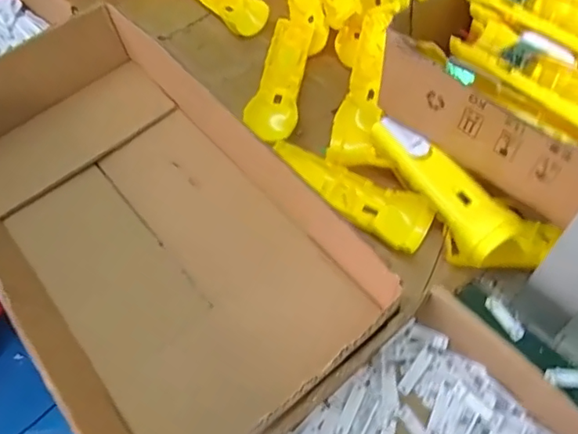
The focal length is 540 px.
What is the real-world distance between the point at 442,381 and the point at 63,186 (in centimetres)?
38.2

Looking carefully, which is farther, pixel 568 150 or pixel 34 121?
pixel 34 121

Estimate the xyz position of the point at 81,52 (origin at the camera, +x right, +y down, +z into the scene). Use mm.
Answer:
(-214, -171, 556)

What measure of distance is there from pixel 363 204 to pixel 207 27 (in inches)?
12.13

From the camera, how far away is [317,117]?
549 millimetres

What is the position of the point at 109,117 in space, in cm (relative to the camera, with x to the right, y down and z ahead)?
(-20.5, -11.4, 61.4)

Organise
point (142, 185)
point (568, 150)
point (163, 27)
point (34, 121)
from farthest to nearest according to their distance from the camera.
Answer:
1. point (163, 27)
2. point (34, 121)
3. point (142, 185)
4. point (568, 150)

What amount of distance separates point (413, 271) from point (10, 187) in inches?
17.76

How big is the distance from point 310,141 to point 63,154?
28.8 centimetres

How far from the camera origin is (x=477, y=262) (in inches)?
16.19

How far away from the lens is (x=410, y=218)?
46.8 cm

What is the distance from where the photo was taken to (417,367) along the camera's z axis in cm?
40.0

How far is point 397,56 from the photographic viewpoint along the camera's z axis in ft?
1.43

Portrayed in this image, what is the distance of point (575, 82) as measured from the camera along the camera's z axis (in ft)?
1.28

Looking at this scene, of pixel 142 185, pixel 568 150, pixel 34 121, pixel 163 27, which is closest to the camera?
pixel 568 150

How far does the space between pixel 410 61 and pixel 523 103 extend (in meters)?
0.09

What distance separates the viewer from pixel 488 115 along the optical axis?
1.314ft

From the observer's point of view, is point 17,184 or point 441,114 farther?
point 17,184

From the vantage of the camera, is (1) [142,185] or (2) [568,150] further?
(1) [142,185]

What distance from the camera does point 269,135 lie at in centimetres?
53.5

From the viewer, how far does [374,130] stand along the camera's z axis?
1.601ft

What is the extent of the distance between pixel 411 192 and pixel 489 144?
0.08 meters

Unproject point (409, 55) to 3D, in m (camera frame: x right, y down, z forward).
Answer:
(0.095, -0.127, 0.423)
